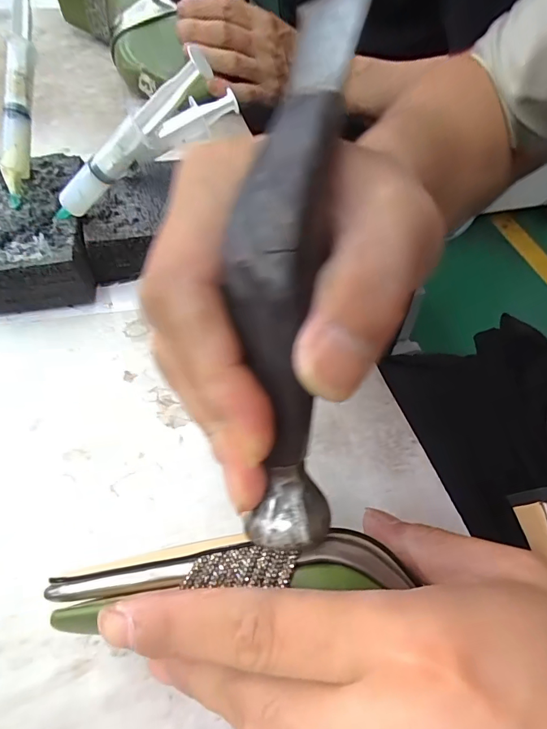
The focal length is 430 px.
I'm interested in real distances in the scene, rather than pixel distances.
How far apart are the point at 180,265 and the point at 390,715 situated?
0.119 meters

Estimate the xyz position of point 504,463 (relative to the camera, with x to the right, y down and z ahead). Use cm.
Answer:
(21.7, 9.6, 37.8)

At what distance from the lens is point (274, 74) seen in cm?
49.4

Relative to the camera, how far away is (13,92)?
0.321 m

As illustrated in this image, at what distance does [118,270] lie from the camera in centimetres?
31.6

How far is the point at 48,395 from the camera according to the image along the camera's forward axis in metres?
0.265

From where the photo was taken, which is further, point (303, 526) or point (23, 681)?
point (23, 681)

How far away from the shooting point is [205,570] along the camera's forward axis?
13.2 cm

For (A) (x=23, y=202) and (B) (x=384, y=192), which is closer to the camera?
(B) (x=384, y=192)

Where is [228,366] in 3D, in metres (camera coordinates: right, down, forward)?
(-0.011, 0.002, 0.112)

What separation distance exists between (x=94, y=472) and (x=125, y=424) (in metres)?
0.033

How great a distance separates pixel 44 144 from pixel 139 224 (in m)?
0.199

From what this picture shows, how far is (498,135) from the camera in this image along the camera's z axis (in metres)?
0.301

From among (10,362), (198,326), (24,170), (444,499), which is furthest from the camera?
(24,170)

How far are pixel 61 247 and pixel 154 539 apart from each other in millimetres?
195

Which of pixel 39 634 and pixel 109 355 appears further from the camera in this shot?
pixel 109 355

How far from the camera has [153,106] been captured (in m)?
0.255

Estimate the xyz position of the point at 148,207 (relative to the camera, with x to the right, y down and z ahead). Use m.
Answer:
(-0.086, -0.105, 0.324)

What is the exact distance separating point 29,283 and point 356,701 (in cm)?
28.8

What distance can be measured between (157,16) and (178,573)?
55.6 centimetres

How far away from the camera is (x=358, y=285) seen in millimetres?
106

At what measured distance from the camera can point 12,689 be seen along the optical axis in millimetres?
171

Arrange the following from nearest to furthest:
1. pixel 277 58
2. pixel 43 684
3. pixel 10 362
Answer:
pixel 43 684, pixel 10 362, pixel 277 58
